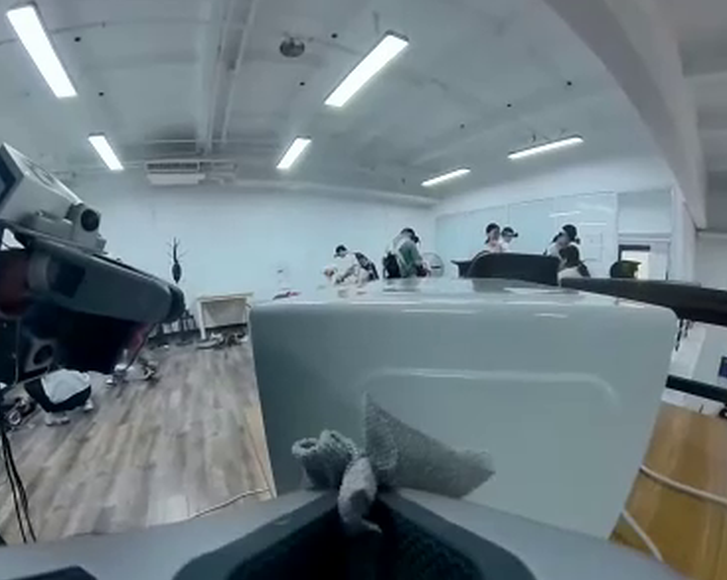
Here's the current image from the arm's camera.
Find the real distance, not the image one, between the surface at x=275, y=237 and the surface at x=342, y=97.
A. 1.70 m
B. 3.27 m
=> B. 3.27 m
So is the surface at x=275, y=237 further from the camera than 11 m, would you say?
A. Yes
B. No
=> B. No
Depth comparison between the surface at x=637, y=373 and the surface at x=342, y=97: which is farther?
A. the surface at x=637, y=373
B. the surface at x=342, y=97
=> B. the surface at x=342, y=97
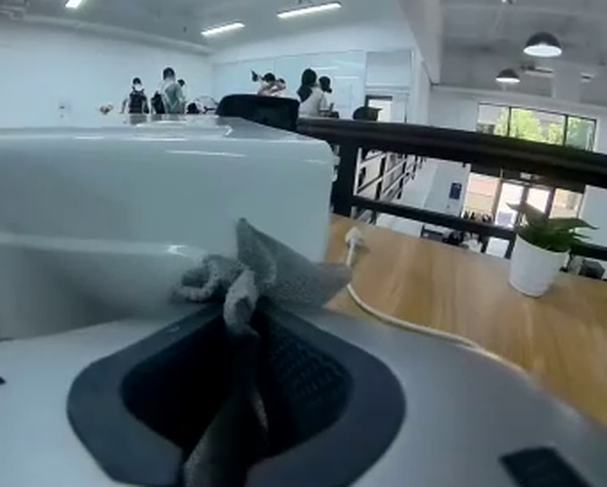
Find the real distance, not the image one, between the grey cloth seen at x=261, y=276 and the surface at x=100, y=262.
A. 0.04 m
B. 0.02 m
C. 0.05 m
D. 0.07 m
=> D. 0.07 m
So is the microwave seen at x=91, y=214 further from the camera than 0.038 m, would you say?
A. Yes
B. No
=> A. Yes
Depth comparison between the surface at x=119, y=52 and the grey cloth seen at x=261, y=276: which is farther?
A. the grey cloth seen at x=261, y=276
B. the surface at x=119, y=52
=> B. the surface at x=119, y=52
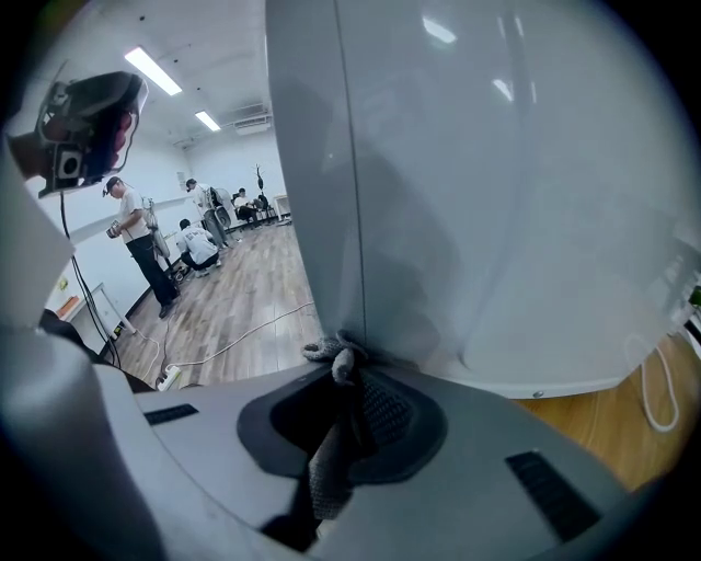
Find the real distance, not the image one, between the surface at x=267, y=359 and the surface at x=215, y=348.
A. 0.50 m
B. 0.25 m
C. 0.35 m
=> A. 0.50 m
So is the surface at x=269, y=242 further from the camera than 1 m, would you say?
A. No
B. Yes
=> B. Yes
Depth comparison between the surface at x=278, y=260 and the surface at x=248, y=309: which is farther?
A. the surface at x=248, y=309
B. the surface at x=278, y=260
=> B. the surface at x=278, y=260
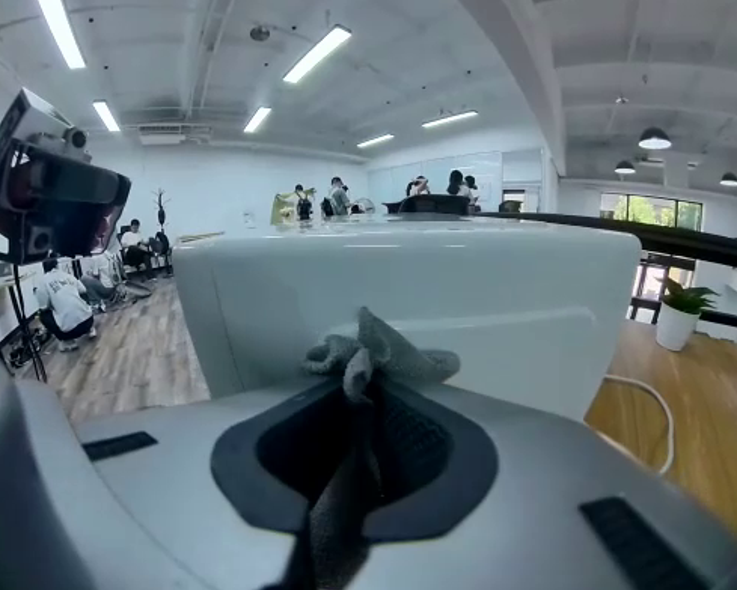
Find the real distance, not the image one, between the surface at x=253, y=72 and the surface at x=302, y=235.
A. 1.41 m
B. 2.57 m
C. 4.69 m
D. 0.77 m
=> C. 4.69 m
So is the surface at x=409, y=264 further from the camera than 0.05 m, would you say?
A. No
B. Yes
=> B. Yes
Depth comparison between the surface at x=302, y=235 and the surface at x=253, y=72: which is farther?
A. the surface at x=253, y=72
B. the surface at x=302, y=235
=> A. the surface at x=253, y=72
